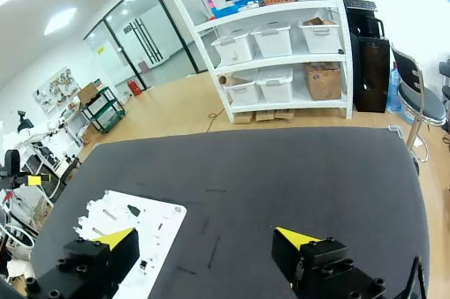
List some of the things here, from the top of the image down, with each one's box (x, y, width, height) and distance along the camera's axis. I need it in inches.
1. white plastic bin: [251, 21, 41, 36], 39.6 in
2. white plastic bin: [298, 21, 43, 33], 33.6 in
3. white plastic bin: [211, 29, 42, 37], 45.1 in
4. white metal shelf: [215, 42, 132, 33], 39.8 in
5. cardboard box: [304, 62, 37, 39], 43.0 in
6. white plastic bin: [256, 67, 37, 36], 49.1 in
7. white plastic bin: [224, 74, 37, 32], 56.7 in
8. white metal shelf: [231, 79, 116, 34], 51.4 in
9. cardboard box: [77, 83, 21, 23], 101.4 in
10. cardboard box: [275, 109, 19, 13], 55.0 in
11. cardboard box: [256, 110, 19, 12], 60.6 in
12. cardboard box: [234, 112, 19, 11], 63.7 in

